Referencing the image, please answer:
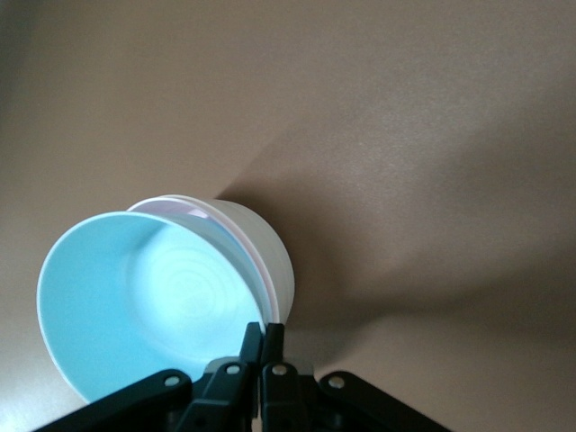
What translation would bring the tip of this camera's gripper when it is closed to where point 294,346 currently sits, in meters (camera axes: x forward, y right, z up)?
(0.067, 0.014, -0.026)

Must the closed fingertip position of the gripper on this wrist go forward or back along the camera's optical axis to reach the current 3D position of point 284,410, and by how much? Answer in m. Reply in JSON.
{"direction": "back", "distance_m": 0.073}

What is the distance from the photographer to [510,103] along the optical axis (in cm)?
14.7

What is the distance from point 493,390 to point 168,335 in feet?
0.589

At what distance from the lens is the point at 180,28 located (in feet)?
0.760

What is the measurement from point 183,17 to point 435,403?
281 mm

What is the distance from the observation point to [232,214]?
0.613ft

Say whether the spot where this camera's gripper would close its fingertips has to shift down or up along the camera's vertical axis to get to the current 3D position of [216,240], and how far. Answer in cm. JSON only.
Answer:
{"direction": "up", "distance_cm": 4.9}

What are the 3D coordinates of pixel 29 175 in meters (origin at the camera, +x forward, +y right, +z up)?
(0.373, -0.283, 0.046)

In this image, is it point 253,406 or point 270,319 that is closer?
point 253,406

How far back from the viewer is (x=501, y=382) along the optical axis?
16.9 cm

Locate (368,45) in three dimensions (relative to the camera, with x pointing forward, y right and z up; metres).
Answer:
(0.173, 0.039, 0.086)

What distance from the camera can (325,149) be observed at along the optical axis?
195mm

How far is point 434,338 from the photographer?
0.597ft

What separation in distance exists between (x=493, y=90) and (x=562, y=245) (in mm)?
72

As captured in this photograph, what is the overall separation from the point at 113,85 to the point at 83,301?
0.585 ft

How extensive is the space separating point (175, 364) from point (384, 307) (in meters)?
0.127

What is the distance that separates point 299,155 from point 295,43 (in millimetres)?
61

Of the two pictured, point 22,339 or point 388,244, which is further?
point 22,339

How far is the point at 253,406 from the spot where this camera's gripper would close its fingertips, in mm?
42

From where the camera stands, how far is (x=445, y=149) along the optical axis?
0.537ft

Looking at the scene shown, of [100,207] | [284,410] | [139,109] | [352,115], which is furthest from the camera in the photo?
[100,207]

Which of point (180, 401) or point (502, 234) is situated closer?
point (180, 401)

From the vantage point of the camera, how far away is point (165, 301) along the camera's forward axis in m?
0.209

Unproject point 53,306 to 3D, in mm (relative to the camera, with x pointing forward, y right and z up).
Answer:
(175, -120, -45)

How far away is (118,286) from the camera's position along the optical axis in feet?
0.665

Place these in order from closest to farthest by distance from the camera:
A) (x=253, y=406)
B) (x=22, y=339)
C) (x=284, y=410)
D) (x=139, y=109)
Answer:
(x=284, y=410) < (x=253, y=406) < (x=139, y=109) < (x=22, y=339)
